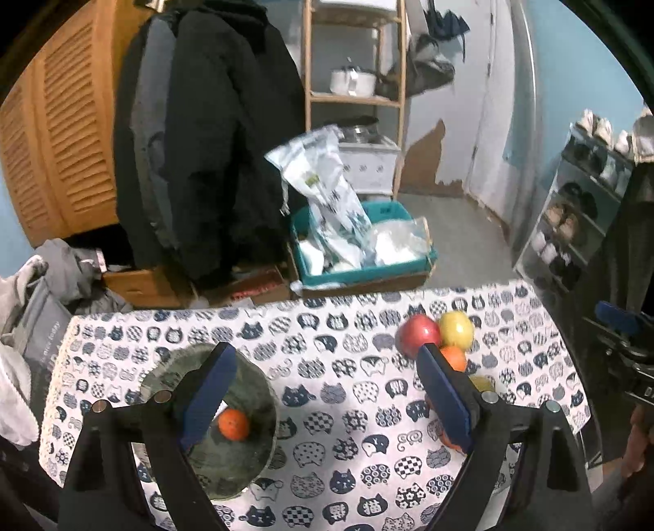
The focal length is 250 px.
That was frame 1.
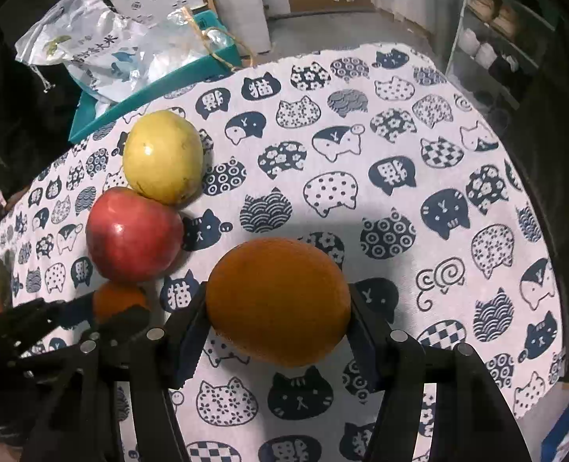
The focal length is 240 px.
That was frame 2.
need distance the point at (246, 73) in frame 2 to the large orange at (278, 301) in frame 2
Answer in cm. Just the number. 23.3
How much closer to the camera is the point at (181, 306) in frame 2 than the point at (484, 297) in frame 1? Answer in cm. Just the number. 30.7
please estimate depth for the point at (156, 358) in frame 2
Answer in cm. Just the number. 6.1
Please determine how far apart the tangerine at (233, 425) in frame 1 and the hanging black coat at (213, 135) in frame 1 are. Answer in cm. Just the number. 52.8
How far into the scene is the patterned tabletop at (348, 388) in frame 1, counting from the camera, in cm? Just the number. 35.3
